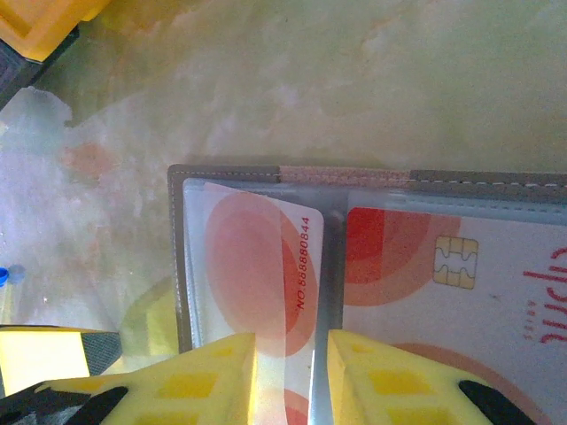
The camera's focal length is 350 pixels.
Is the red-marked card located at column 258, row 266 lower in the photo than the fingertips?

No.

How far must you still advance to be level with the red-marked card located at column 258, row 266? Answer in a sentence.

The forward offset of the red-marked card located at column 258, row 266 from the gripper's fingertips along the gripper's pointing direction is 2.7 centimeters.

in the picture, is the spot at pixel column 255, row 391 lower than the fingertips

Yes.

